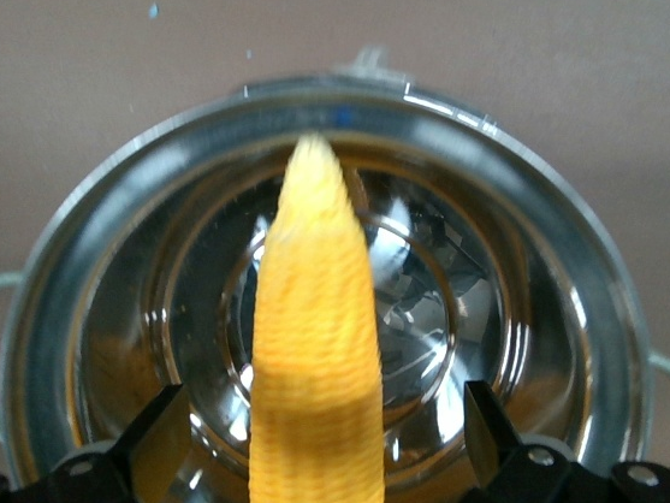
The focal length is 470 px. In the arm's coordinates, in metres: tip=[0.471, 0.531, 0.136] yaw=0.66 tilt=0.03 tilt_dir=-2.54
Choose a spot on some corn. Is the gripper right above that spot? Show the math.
Corn: pixel (314, 326)
Where the gripper would land: (333, 367)
Error right in the image ≈ -0.008 m
Error up in the image ≈ 0.016 m
Image right, in the arm's axes = (cos(yaw), sin(yaw)) = (cos(0.66), sin(0.66)) = (0.790, 0.613)
Image up, in the arm's axes = (-sin(yaw), cos(yaw)) = (-0.613, 0.790)
Move = error right × image right + error up × image up = -0.008 × (0.790, 0.613) + 0.016 × (-0.613, 0.790) = (-0.016, 0.008) m
Goal = tip + move = (0.471, 0.531) + (-0.016, 0.008) = (0.455, 0.539) m
Length of the move = √((-0.016)² + 0.008²) = 0.018 m
Lined up (within 0.02 m)? 0.018 < 0.02, so yes
